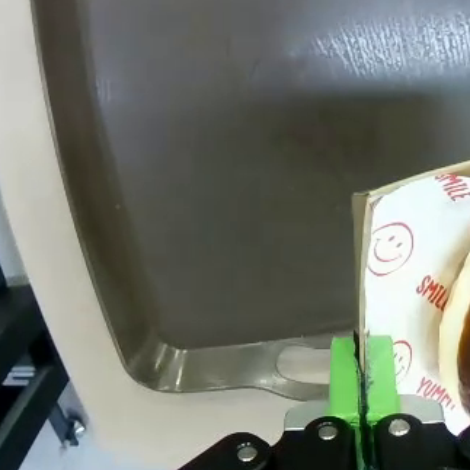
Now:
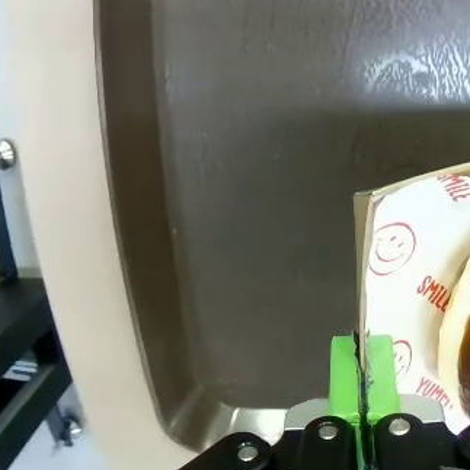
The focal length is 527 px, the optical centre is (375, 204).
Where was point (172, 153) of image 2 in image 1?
[110, 146]
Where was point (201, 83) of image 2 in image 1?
[125, 88]
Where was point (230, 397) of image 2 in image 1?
[180, 342]
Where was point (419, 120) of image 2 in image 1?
[298, 95]
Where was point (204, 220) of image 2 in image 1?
[141, 197]
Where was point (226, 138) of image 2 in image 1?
[149, 130]
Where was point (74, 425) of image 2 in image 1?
[78, 424]
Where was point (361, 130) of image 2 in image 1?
[252, 109]
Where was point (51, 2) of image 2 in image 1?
[3, 38]
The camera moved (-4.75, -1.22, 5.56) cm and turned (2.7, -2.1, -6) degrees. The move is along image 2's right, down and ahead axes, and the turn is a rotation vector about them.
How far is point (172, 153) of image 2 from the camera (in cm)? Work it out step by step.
In image 1: (110, 146)
Lens distortion: too large to triangulate
Estimated depth ≈ 23.9 cm
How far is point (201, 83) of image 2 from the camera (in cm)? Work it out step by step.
In image 1: (125, 88)
Lens distortion: too large to triangulate
Estimated depth ≈ 23.1 cm
